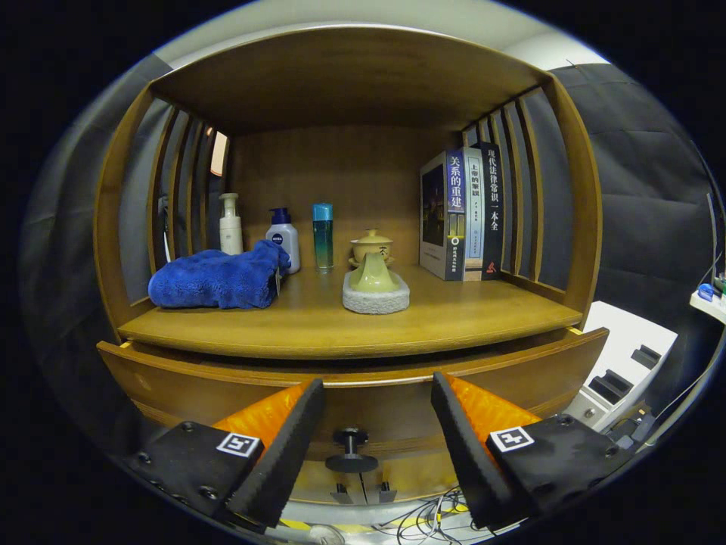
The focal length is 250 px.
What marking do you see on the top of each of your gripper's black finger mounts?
Each has a small square black-and-white marker on it.
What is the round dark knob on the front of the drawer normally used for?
Pulling the drawer open
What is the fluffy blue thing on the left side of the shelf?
A folded towel
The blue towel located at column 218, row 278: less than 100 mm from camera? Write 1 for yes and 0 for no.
0
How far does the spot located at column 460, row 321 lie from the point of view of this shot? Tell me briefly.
Estimated at 222 mm.
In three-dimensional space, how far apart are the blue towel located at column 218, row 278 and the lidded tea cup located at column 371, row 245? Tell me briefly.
About 268 mm, straight-line.
